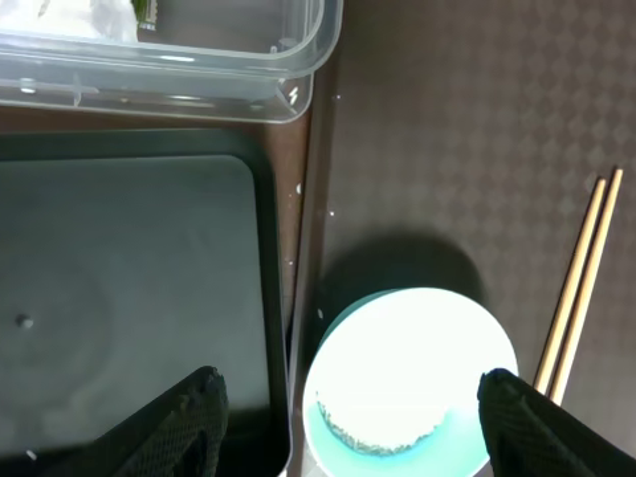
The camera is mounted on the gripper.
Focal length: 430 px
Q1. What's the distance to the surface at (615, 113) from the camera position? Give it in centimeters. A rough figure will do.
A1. I'd estimate 27 centimeters.

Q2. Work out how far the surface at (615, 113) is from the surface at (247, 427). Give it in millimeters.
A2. The distance is about 314 millimeters.

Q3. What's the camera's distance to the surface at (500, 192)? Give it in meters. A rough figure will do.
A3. I'd say 0.27 meters.

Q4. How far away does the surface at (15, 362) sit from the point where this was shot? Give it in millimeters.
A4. 238 millimeters or so.

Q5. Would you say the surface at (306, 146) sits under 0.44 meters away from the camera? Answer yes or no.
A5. Yes.

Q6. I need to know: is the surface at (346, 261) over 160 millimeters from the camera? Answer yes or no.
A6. Yes.

